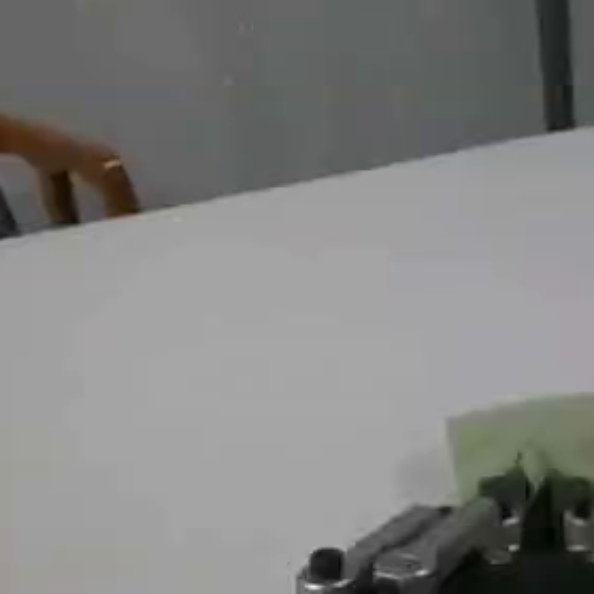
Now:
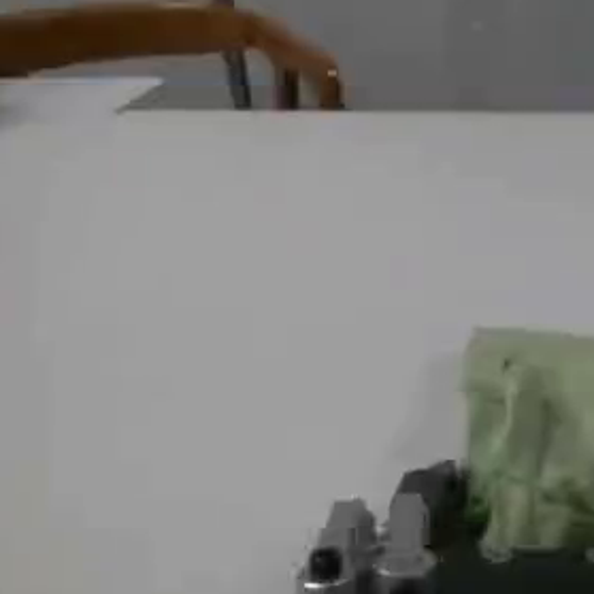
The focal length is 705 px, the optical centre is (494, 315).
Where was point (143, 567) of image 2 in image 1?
out of view
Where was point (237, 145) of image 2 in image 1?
[63, 276]
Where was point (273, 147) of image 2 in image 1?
[109, 269]
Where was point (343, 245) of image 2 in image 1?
[245, 360]
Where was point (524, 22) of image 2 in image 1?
[300, 75]
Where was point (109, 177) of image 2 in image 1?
out of view
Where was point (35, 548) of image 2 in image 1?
out of view
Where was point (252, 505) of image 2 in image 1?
out of view
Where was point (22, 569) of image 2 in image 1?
out of view
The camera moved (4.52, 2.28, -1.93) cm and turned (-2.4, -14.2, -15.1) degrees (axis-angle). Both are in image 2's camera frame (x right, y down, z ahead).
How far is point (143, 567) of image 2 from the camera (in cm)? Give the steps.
Match in image 1: out of view, so can't triangulate
Depth by eye ~ 20.8 cm
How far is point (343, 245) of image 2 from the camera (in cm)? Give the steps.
Match in image 1: (245, 360)
Lens distortion: small
With the camera's turn undone = (245, 360) rotated by (2.4, 14.2, 15.1) degrees = (428, 288)
Disparity in x = 428 - 343 = 85 px
Pixels from centre = 428 - 494 = -66 px
Depth = (focal length * move right - pixels from centre * move ahead) / disparity = (705 * 4.52 - (-66) * (-1.93)) / 85 = (3186.6 - 127.38) / 85 = 3059.22 / 85 = 36.0 cm
